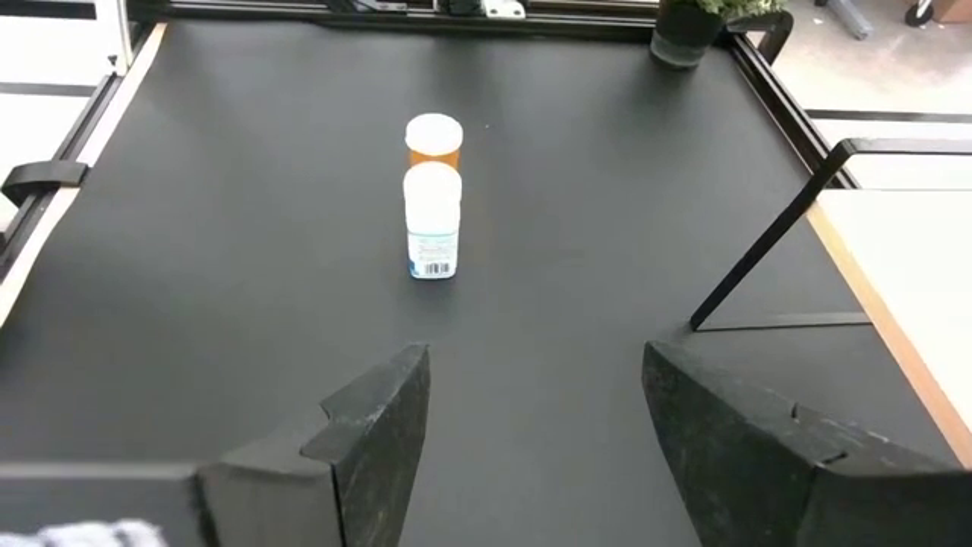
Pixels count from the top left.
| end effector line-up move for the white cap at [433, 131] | Left: 6cm / up: 3cm. |
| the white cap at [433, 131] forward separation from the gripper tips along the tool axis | 32cm. |
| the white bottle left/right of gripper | Left. |
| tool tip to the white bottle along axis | 24cm. |
